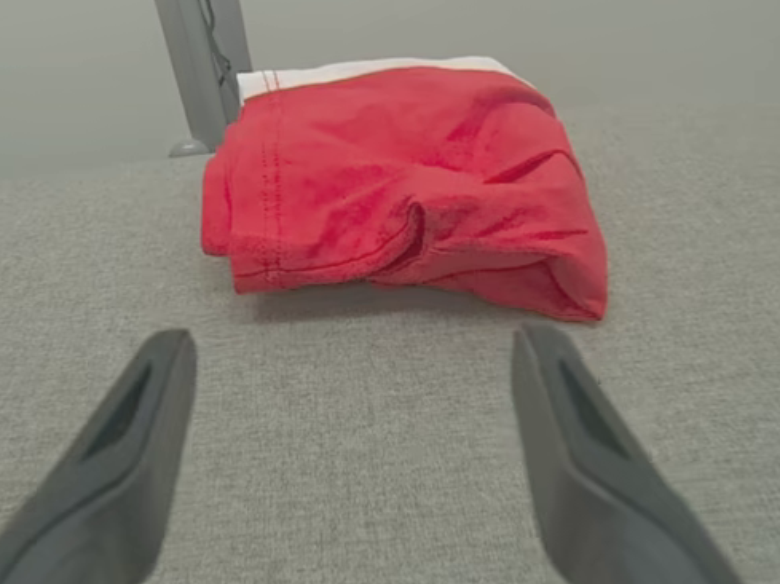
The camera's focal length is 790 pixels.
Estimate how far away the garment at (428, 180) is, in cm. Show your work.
Real size ~ 14.0 cm
Opposite edges: (210, 161), (587, 194)
Size in the image = sqrt((587 - 210)**2 + (194 - 161)**2) = 378 px
Distance = focal length * real size / size in the image = 790 * 14.0 / 378 = 29.3 cm
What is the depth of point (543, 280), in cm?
26.0
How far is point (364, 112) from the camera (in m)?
0.323
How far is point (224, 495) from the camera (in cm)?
22.1
